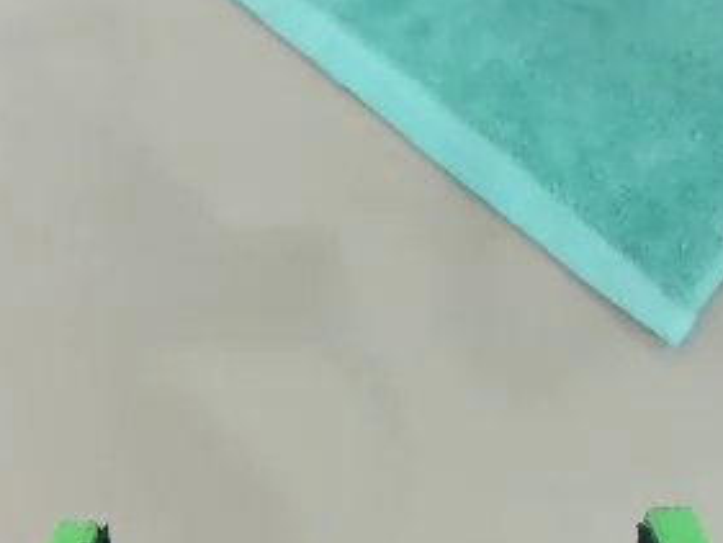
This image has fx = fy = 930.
Along the viewing direction, how far away is the spot at x=479, y=243? (in inches) Round it. Reply in plain English.
The spot at x=479, y=243 is at a depth of 14 inches.

How far does the spot at x=165, y=181 lie from the point of view of this shot? (in inches) Round it. Reply in plain English.
The spot at x=165, y=181 appears at a camera distance of 14 inches.

From the camera, how far is the spot at x=219, y=299? (in inches) Round it. Reply in plain English.
From where the picture was taken, the spot at x=219, y=299 is about 14 inches away.

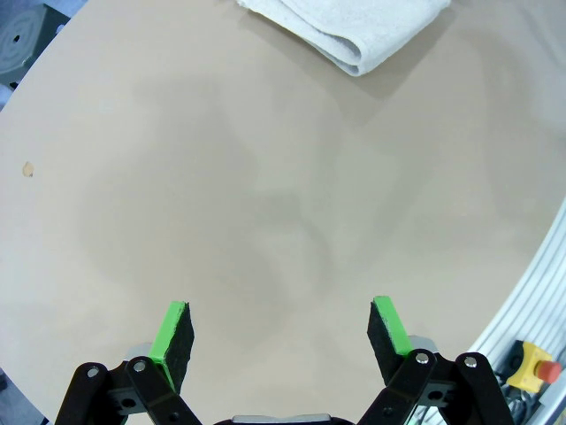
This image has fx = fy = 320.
Along the viewing direction, how far away is the yellow box @ x=521, y=357? (in inches) Round it. Reply in plain English.
The yellow box @ x=521, y=357 is at a depth of 16 inches.

How far does the spot at x=261, y=220 lie from the point of view of this shot? (in inches) Round it. Reply in plain English.
The spot at x=261, y=220 appears at a camera distance of 11 inches.

From the camera, how far is the spot at x=334, y=291? (in inches) Round it. Reply in plain English.
From where the picture was taken, the spot at x=334, y=291 is about 11 inches away.

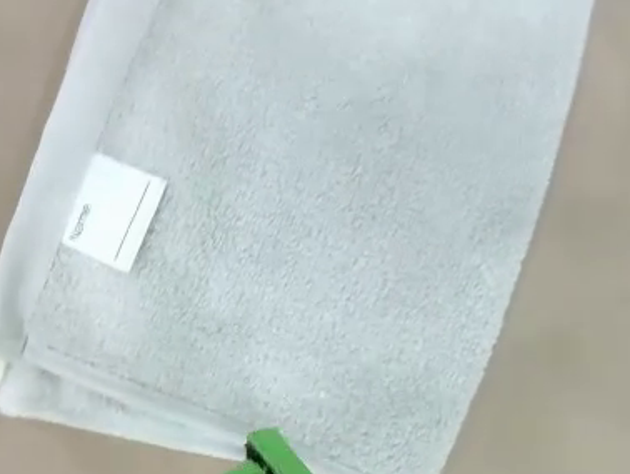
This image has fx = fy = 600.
Along the viewing direction, how far away is the spot at x=342, y=207? (in inches) Round it. Reply in plain English.
The spot at x=342, y=207 is at a depth of 8 inches.

How far does the towel @ x=322, y=182 lie from the point of view of this shot? (in inches) Round it. Reply in plain English.
The towel @ x=322, y=182 appears at a camera distance of 8 inches.

From the camera, how far is the spot at x=289, y=369? (in inches) Round it. Reply in plain English.
From where the picture was taken, the spot at x=289, y=369 is about 8 inches away.

